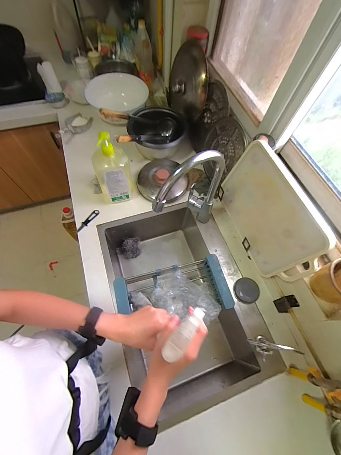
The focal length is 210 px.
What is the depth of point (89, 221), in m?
0.793
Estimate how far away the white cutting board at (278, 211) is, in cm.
64.3
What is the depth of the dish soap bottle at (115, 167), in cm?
73.4
